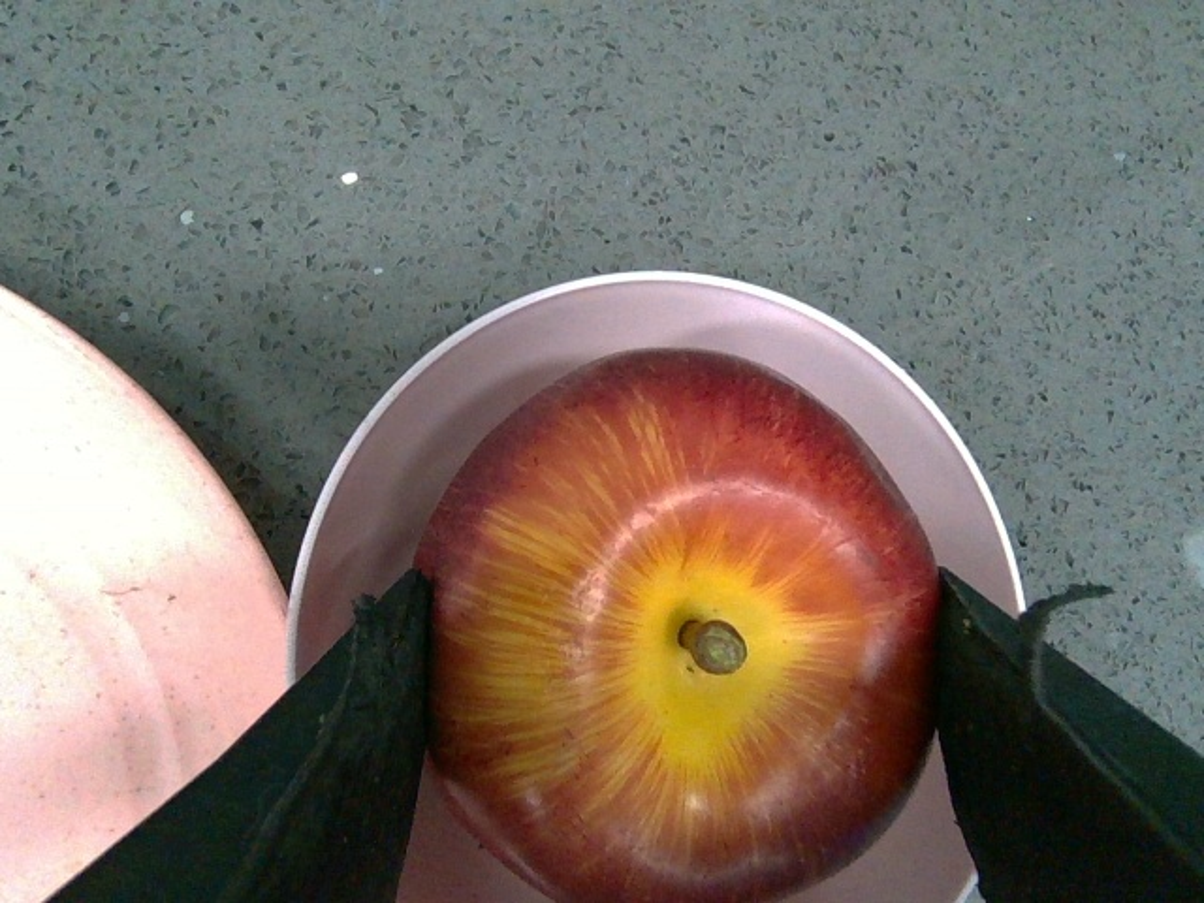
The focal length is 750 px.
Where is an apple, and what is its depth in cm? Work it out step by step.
Pixel: (680, 569)
Edge pixels: (433, 625), (934, 625)
Size in the image = 934 - 433 = 501 px
Real size: about 6.2 cm
Distance from the camera = focal length * real size / size in the image = 750 * 6.2 / 501 = 9.3 cm
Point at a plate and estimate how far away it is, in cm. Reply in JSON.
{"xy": [140, 587], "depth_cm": 12.9}
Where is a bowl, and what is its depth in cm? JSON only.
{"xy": [411, 443], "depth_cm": 11.7}
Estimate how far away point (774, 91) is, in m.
0.20
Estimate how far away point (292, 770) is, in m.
0.07
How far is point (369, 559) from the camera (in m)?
0.12
